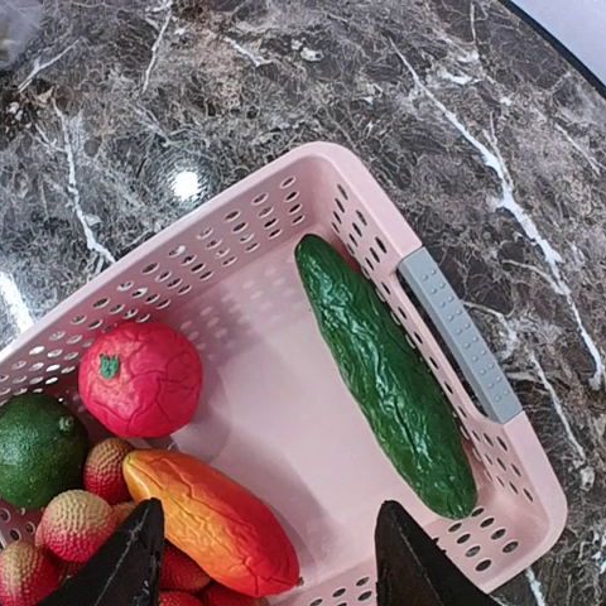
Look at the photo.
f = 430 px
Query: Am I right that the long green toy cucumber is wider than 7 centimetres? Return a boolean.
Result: False
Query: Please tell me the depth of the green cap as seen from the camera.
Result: 19.4 centimetres.
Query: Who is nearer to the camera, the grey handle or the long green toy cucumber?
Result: The grey handle.
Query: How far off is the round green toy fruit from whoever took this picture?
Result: 19.5 centimetres.
